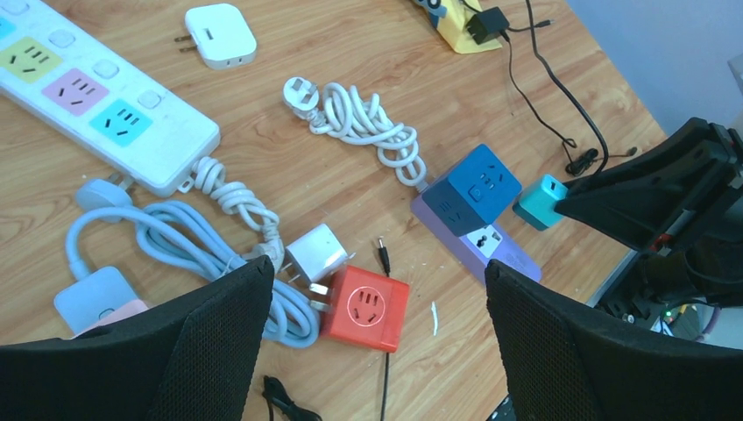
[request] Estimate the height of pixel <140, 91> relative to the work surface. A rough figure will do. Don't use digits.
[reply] three centimetres
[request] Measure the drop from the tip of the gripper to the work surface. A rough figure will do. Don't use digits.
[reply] twenty-two centimetres
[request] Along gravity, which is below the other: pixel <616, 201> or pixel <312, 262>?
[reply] pixel <312, 262>
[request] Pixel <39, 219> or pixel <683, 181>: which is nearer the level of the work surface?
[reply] pixel <39, 219>
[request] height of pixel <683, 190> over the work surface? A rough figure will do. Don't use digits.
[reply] nineteen centimetres
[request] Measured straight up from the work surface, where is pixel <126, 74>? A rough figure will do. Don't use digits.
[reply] three centimetres
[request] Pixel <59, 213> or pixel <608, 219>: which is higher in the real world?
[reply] pixel <608, 219>
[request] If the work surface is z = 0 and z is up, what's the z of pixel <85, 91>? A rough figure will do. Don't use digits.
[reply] three centimetres
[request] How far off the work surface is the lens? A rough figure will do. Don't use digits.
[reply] thirty-six centimetres
